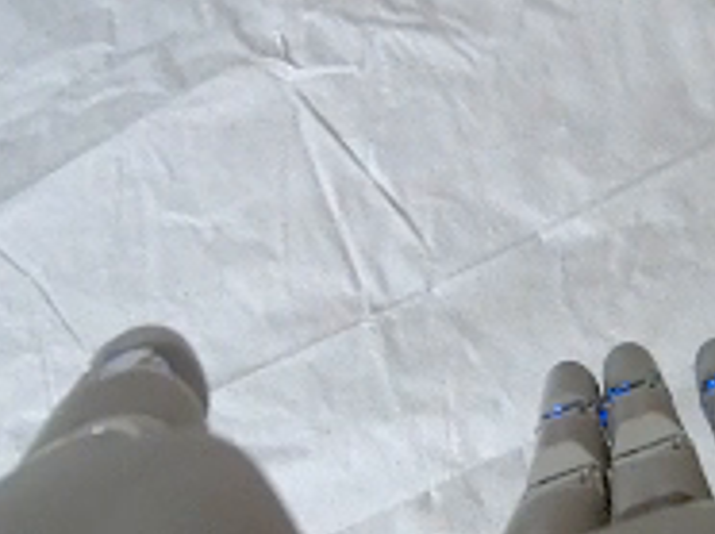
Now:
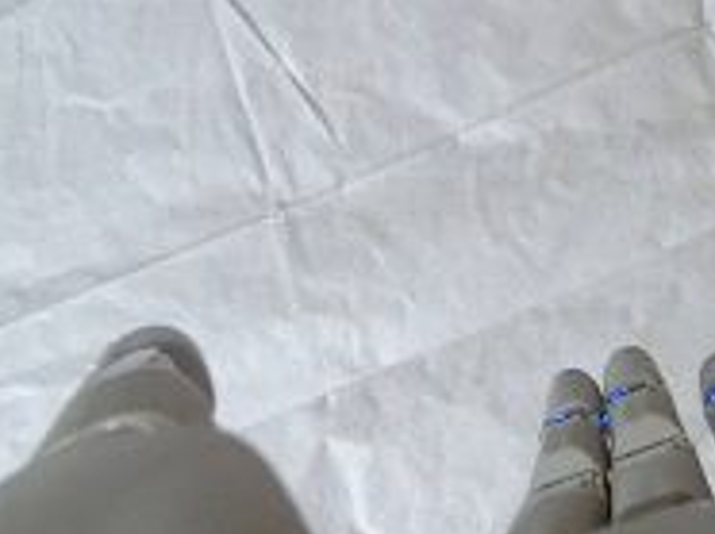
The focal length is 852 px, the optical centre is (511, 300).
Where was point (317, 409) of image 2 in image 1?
[421, 505]
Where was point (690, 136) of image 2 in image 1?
out of view
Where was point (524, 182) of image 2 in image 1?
[610, 277]
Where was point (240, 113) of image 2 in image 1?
[331, 223]
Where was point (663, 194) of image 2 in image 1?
out of view
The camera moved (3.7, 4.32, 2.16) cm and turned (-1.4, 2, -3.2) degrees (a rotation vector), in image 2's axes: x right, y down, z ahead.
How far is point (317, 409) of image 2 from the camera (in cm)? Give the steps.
In image 1: (421, 505)
Lens distortion: small, but non-square pixels can throw off triangulation
Estimated depth ≈ 53.1 cm
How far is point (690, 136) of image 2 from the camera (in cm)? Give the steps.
In image 1: out of view, so can't triangulate
Estimated depth ≈ 50.9 cm
